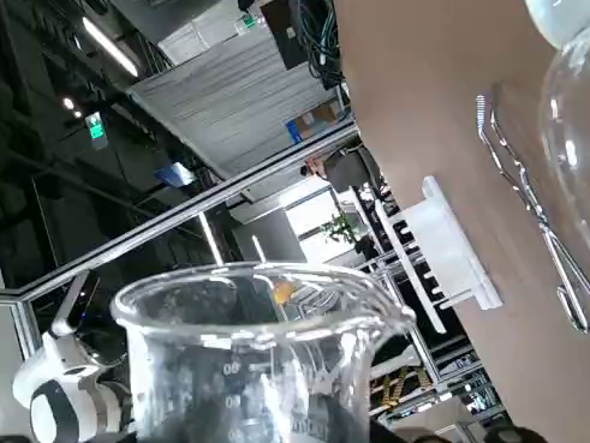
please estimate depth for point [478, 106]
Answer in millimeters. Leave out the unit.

402

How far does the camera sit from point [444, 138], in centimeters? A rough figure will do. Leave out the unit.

57

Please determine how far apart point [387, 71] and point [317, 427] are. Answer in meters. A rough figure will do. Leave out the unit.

0.65

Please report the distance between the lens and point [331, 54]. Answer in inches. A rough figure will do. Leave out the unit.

40

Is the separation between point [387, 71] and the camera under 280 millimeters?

no

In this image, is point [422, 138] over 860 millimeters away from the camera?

no

